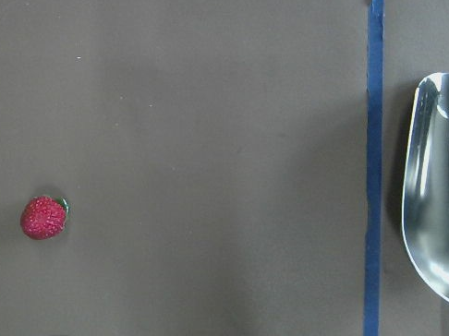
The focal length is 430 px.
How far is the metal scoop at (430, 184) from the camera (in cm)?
27.5
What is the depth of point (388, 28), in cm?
29.6
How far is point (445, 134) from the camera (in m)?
0.28
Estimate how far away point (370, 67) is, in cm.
29.7
